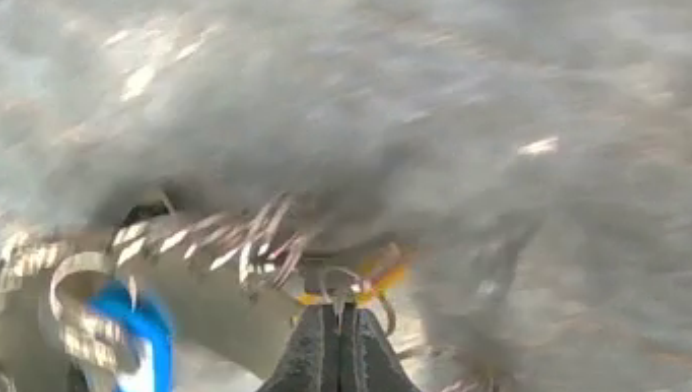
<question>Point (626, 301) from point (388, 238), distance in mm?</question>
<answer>57 millimeters</answer>
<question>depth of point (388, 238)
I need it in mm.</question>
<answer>211 millimeters</answer>
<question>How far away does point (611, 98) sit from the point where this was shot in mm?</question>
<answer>189 millimeters</answer>
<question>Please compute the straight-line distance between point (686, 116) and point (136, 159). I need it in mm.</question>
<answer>130 millimeters</answer>
